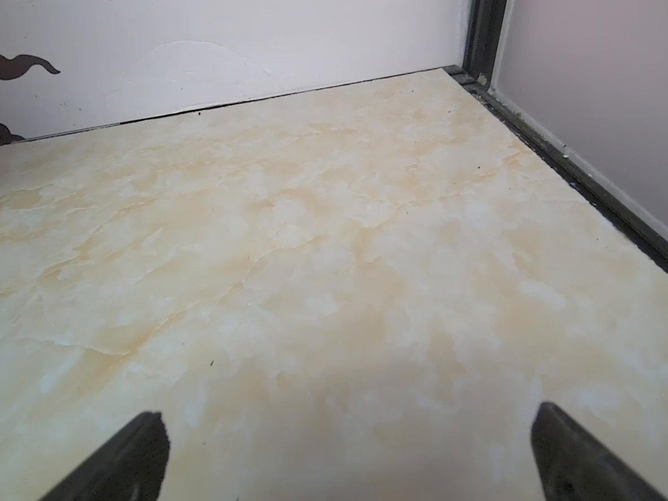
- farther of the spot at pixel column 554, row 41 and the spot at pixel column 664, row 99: the spot at pixel column 554, row 41
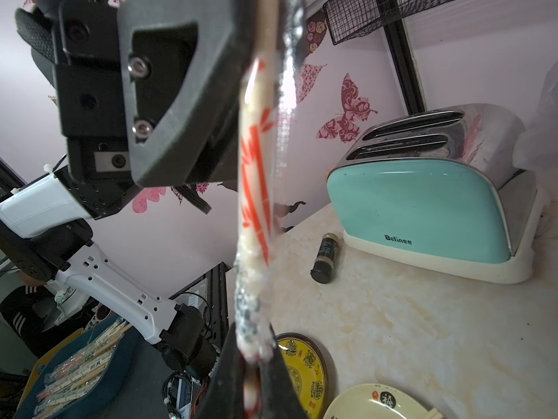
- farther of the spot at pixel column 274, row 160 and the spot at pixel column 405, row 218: the spot at pixel column 405, row 218
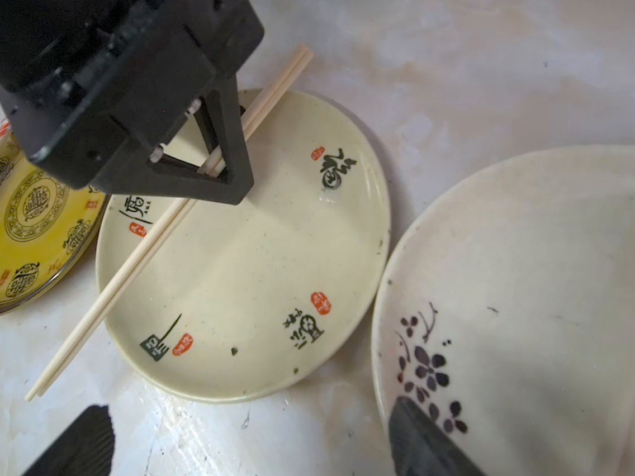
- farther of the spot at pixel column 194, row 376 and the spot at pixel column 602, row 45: the spot at pixel column 602, row 45
